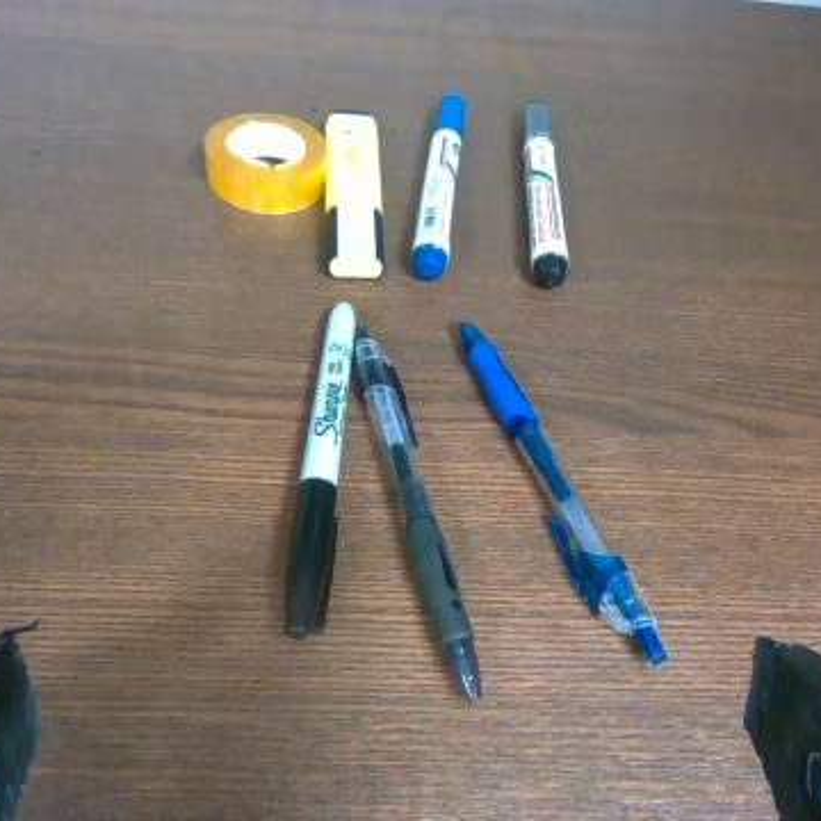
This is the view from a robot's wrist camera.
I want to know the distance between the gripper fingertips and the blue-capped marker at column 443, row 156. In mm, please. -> 305 mm.
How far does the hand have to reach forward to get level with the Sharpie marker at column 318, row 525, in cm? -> 12.2 cm.
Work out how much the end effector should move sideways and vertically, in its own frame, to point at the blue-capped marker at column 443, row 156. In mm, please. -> 19 mm to the right, then 34 mm up.
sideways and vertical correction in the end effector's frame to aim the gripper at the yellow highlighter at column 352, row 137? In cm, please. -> 2.5 cm to the left, then 4.2 cm up.
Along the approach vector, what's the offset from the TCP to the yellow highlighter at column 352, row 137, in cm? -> 30.8 cm.
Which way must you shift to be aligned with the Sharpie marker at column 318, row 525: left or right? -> Left.
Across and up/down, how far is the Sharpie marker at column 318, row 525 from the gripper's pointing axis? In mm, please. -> 26 mm to the left, then 57 mm down.
